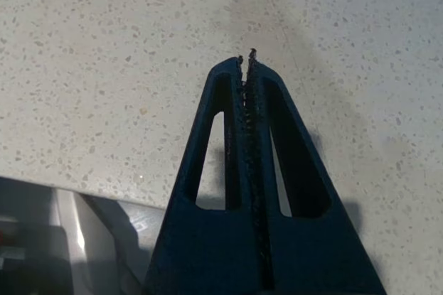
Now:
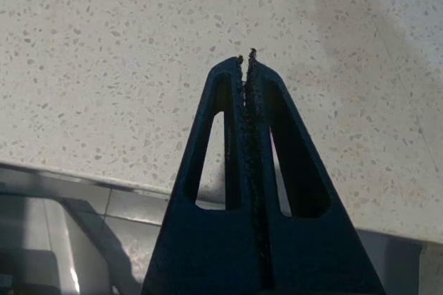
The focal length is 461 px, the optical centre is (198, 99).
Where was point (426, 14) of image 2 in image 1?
[336, 25]
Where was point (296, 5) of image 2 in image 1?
[211, 16]
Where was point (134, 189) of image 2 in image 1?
[49, 187]
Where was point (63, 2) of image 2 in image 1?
out of view
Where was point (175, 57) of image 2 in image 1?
[93, 66]
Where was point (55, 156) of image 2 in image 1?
out of view
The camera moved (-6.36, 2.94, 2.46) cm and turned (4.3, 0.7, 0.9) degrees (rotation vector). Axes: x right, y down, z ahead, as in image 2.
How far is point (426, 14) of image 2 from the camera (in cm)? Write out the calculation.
Same point in image 1: (336, 25)
Lens distortion: small
With the camera's turn undone = (336, 25) rotated by (-4.3, -0.7, -0.9) degrees = (328, 58)
Disparity in x = 328 − 426 = -98 px
Pixels from centre = 328 − 198 = 130 px
Depth = (focal length × move right − pixels from centre × move ahead) / disparity = (461 × (-6.36) − 130 × 2.46) / (-98) = (-2931.96 − 319.8) / (-98) = -3251.76 / (-98) = 33.2 cm
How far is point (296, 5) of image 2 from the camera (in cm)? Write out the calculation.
Same point in image 1: (211, 16)
Lens distortion: small
With the camera's turn undone = (211, 16) rotated by (-4.3, -0.7, -0.9) degrees = (204, 51)
Disparity in x = 204 − 296 = -92 px
Pixels from centre = 204 − 198 = 6 px
Depth = (focal length × move right − pixels from centre × move ahead) / disparity = (461 × (-6.36) − 6 × 2.46) / (-92) = (-2931.96 − 14.76) / (-92) = -2946.72 / (-92) = 32.0 cm
